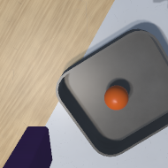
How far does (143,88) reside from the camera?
1.379ft

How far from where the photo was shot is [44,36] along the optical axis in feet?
1.359

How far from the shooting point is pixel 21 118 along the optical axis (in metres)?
0.463

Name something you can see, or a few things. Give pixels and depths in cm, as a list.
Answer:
- ball (116, 97): 38.6 cm
- tray (141, 84): 41.8 cm

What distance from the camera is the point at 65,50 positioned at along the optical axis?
41.8cm
